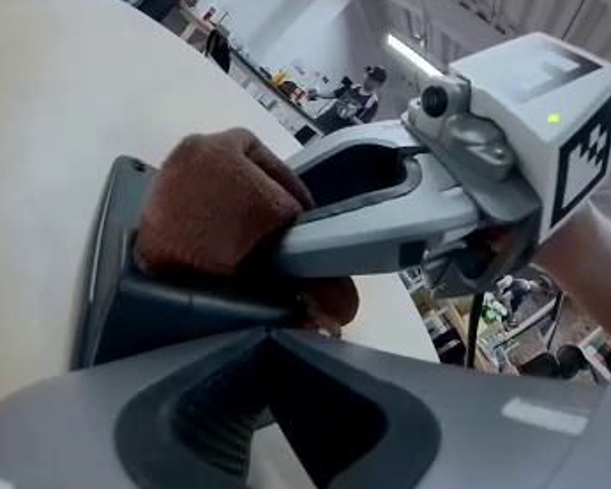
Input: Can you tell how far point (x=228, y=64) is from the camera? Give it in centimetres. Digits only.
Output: 141.0
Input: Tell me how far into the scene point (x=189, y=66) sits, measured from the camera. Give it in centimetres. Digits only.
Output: 40.1
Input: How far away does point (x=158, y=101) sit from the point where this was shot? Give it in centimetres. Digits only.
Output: 22.1
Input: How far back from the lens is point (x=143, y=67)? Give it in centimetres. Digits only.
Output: 24.3
